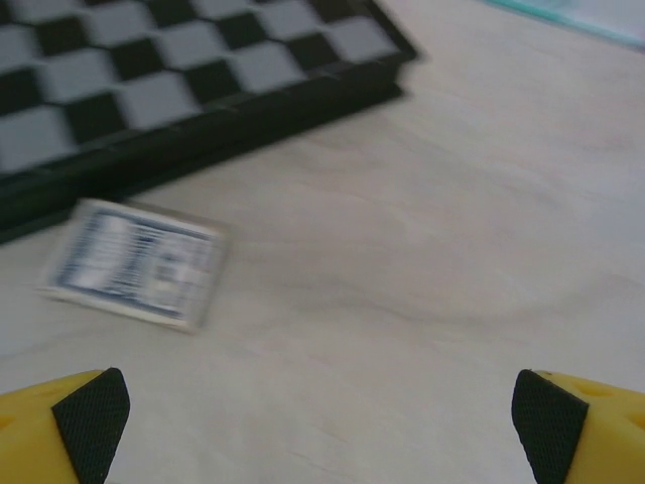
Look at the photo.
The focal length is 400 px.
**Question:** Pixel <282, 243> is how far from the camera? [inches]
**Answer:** 10.7 inches.

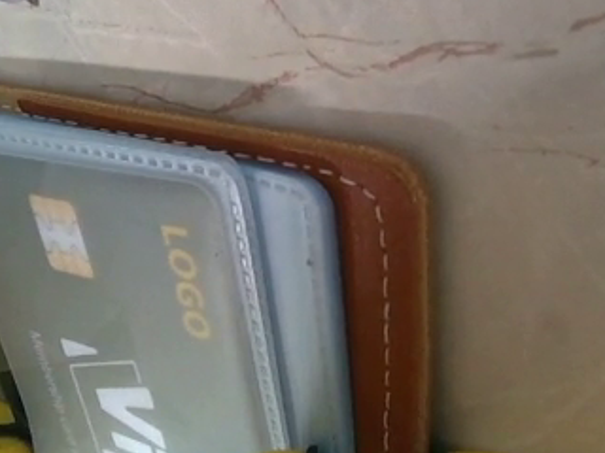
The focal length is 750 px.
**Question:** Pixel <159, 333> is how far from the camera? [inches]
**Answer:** 3.7 inches.

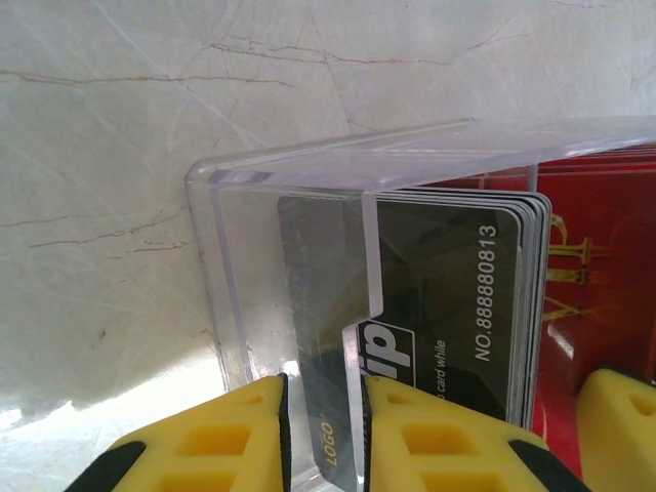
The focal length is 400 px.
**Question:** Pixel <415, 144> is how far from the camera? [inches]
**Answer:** 4.7 inches.

